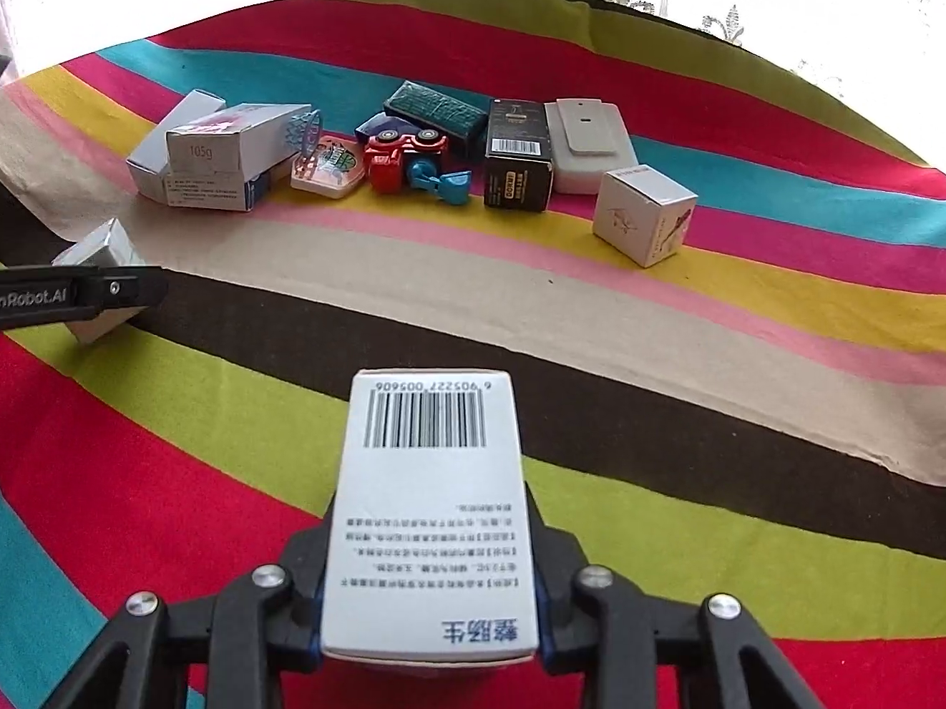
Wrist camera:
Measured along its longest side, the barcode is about 3 centimeters.
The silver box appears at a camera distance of 15 centimeters.
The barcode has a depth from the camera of 10 centimeters.
